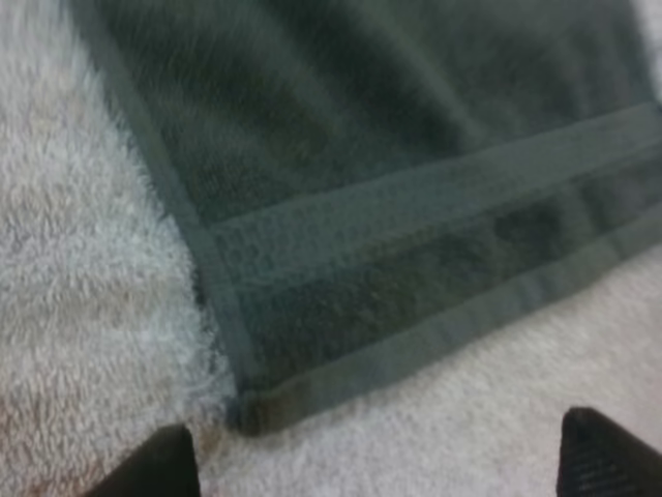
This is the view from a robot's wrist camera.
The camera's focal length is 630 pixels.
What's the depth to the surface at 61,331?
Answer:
0.157m
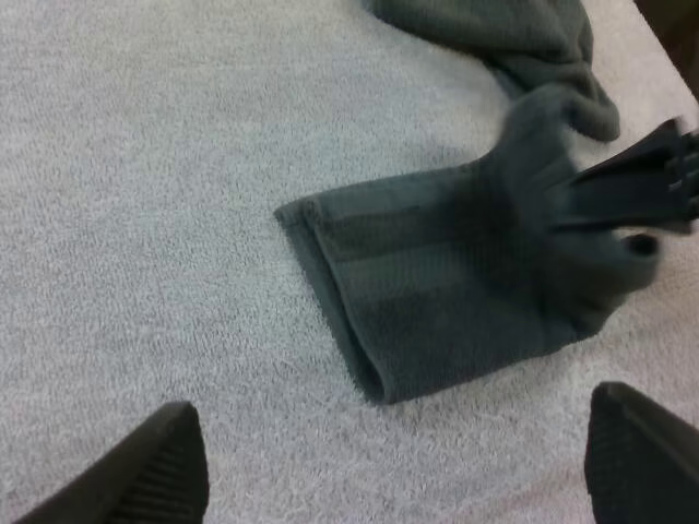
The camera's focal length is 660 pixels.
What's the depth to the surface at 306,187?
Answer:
0.399m
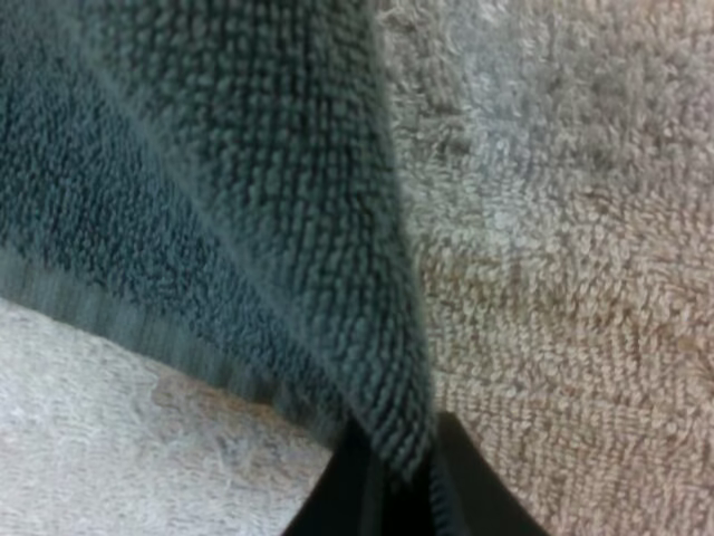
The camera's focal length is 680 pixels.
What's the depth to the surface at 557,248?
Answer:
0.137m
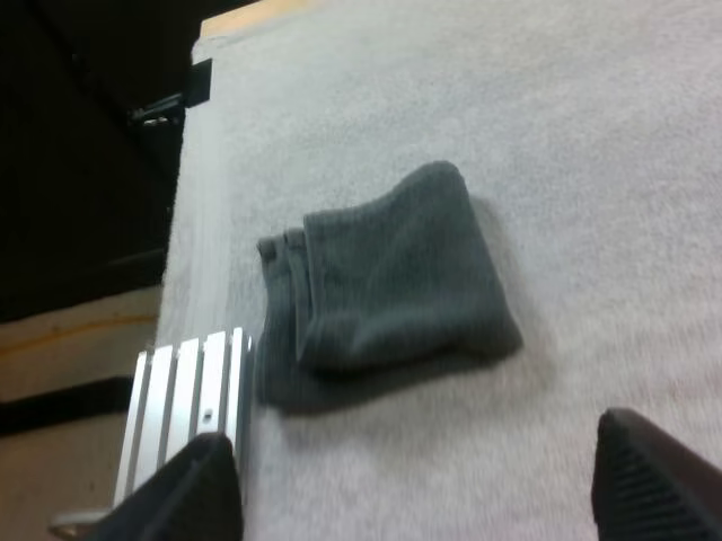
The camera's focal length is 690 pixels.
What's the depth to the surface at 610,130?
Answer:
0.464m
